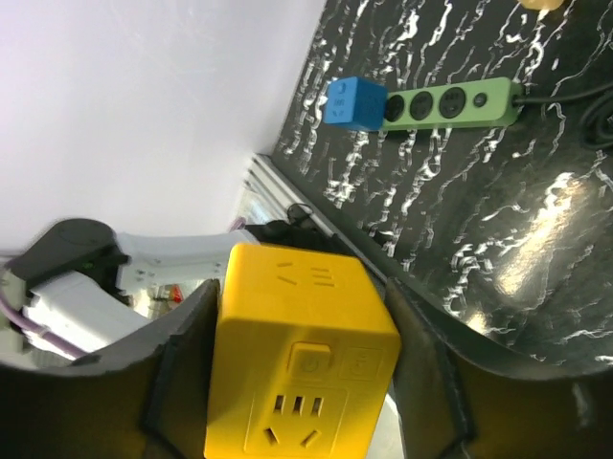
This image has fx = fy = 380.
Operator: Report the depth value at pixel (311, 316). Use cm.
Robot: 11.1 cm.
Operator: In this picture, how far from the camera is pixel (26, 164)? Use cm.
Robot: 66.1 cm.
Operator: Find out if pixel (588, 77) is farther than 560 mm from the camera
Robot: No.
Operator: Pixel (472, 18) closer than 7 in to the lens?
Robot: No.
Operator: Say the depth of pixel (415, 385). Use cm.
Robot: 8.8 cm.
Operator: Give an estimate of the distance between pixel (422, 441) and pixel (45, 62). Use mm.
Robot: 749 mm.
